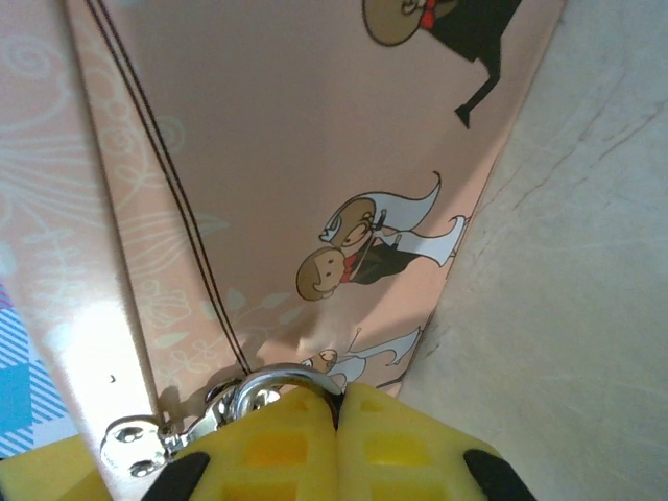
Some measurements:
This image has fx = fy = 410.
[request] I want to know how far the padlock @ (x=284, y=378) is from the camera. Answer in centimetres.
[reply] Close to 8.8 centimetres.
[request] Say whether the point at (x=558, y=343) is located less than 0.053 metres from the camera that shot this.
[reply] No.
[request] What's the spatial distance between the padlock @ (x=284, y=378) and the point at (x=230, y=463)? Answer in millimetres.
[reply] It comes to 28 millimetres.
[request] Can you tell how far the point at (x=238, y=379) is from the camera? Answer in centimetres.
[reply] Close to 8.9 centimetres.
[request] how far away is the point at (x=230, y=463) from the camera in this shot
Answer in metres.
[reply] The camera is 0.061 metres from the point at (x=230, y=463).
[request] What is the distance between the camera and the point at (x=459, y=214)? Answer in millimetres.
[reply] Around 90 millimetres.
